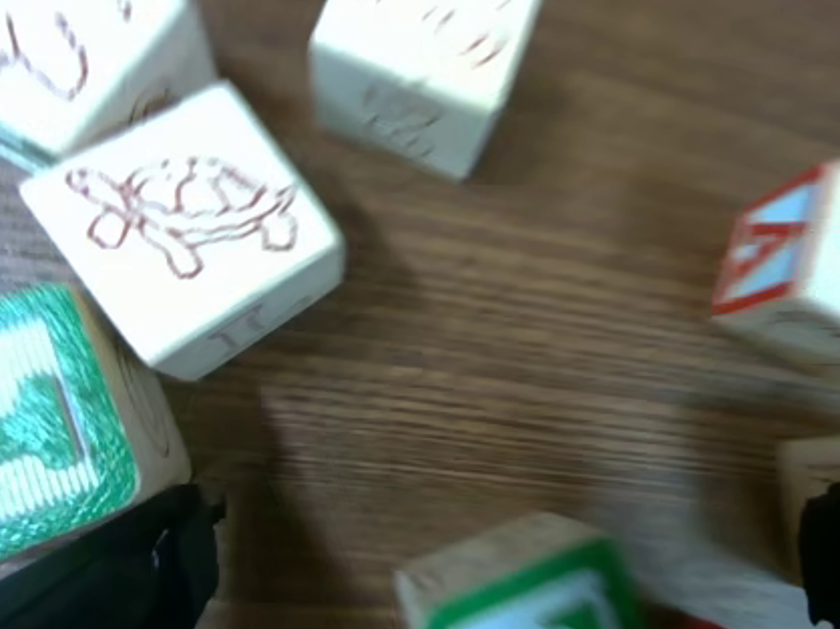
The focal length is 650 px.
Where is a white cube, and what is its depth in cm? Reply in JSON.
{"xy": [181, 216], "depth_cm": 8.7}
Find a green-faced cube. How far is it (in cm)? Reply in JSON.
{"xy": [29, 441], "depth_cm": 7.7}
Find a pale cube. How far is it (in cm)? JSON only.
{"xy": [39, 27], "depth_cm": 8.8}
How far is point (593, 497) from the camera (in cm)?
12.4
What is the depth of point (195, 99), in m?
0.091
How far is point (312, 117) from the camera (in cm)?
12.6
